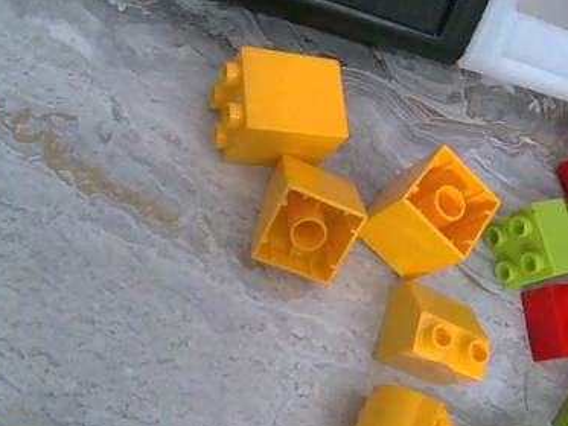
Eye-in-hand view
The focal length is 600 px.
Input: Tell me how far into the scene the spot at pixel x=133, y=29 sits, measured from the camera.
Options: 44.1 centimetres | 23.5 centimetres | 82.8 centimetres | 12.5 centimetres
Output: 23.5 centimetres
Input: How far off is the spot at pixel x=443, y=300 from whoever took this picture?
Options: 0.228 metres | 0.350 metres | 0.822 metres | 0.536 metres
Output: 0.228 metres
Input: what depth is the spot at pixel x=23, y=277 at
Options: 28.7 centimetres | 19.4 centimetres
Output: 19.4 centimetres
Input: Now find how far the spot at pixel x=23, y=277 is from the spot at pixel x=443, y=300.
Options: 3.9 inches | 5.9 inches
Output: 5.9 inches
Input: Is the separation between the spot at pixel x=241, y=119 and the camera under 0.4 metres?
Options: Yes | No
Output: Yes
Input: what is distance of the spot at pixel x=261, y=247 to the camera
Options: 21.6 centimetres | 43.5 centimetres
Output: 21.6 centimetres
